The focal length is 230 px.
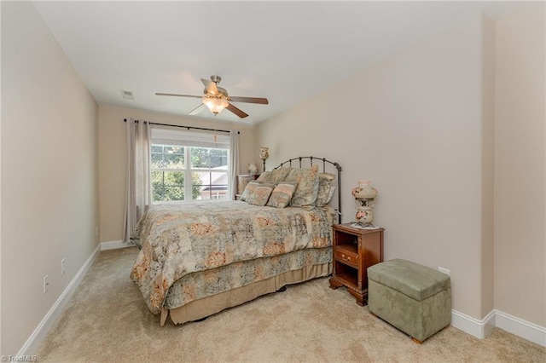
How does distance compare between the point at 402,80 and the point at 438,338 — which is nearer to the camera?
the point at 438,338

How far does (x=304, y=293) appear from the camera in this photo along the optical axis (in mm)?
2346

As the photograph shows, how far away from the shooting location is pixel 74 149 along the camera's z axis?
250 cm

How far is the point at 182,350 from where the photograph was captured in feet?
5.10

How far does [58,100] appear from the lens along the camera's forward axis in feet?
6.72

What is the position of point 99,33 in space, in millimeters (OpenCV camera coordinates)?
(-1501, -1279, 1976)

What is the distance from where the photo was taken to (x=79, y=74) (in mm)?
2727

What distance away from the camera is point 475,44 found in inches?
67.9

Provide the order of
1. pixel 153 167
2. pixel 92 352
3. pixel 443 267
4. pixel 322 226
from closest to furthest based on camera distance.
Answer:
pixel 92 352, pixel 443 267, pixel 322 226, pixel 153 167

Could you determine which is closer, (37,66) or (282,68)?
(37,66)

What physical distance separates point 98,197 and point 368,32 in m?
4.40

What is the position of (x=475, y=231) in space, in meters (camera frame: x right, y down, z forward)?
(1.53, 0.38, 1.73)

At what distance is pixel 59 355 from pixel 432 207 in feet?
9.79

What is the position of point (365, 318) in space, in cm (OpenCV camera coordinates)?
(78, 115, 192)

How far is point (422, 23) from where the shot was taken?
1880 mm

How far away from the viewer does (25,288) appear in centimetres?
148

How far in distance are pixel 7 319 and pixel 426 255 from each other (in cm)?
297

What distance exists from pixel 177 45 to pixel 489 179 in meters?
2.89

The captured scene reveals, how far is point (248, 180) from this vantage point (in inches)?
176

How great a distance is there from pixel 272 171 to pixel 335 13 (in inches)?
90.3

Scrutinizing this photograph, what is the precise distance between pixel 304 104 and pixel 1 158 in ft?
10.8

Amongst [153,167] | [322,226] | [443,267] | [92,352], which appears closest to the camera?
[92,352]
